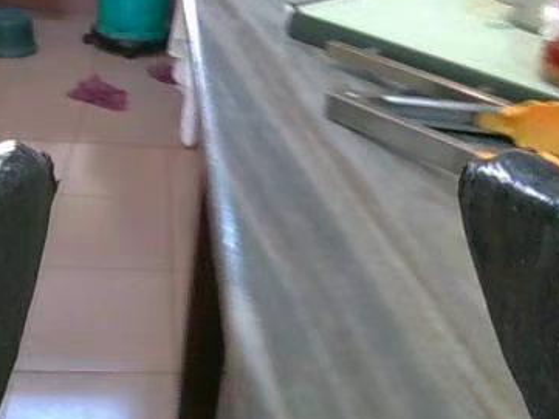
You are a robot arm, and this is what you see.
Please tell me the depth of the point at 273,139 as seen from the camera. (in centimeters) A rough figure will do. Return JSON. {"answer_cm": 35}
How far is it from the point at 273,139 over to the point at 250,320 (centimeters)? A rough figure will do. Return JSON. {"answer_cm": 15}
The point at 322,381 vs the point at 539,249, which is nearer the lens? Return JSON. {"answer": "point at 539,249"}
